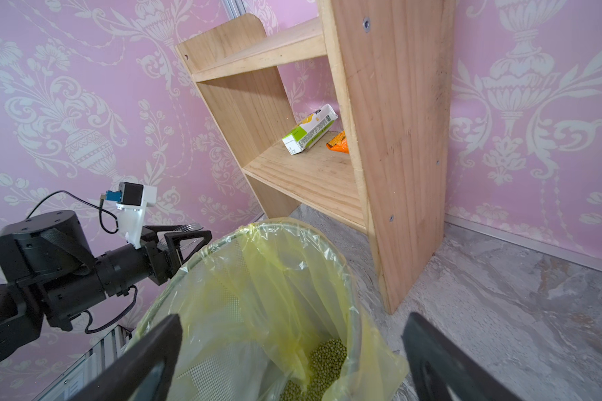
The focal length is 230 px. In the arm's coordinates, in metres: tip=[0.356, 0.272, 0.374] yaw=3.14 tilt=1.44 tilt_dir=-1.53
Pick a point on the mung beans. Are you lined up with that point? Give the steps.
Mung beans: pixel (326, 360)
Where the gripper would land if it went straight down: (336, 400)
Gap right in the image ≈ -0.051 m
Gap up in the image ≈ 0.118 m
Image right, in the arm's axes = (cos(yaw), sin(yaw)) = (cos(3.14), sin(3.14)) = (-1.000, 0.002)
Image up, in the arm's axes = (-sin(yaw), cos(yaw)) = (-0.002, -1.000)
Move = gap right × image right + gap up × image up = -0.051 × (-1.000, 0.002) + 0.118 × (-0.002, -1.000) = (0.051, -0.118) m
Goal = tip + move = (0.356, 0.272) + (0.051, -0.118) = (0.407, 0.154) m
Length of the move = √(0.051² + (-0.118)²) = 0.129 m
Lined up (within 0.02 m)? 0.129 ≥ 0.02, so no
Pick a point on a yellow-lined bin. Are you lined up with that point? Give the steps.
Yellow-lined bin: pixel (281, 223)
Where the gripper would land if it went straight down: (336, 400)
Gap right in the image ≈ -0.040 m
Gap up in the image ≈ 0.164 m
Image right, in the arm's axes = (cos(yaw), sin(yaw)) = (cos(3.14), sin(3.14)) = (-1.000, 0.002)
Image up, in the arm's axes = (-sin(yaw), cos(yaw)) = (-0.002, -1.000)
Move = gap right × image right + gap up × image up = -0.040 × (-1.000, 0.002) + 0.164 × (-0.002, -1.000) = (0.040, -0.164) m
Goal = tip + move = (0.356, 0.272) + (0.040, -0.164) = (0.396, 0.108) m
Length of the move = √(0.040² + (-0.164)²) = 0.169 m
Lined up (within 0.02 m)? 0.169 ≥ 0.02, so no
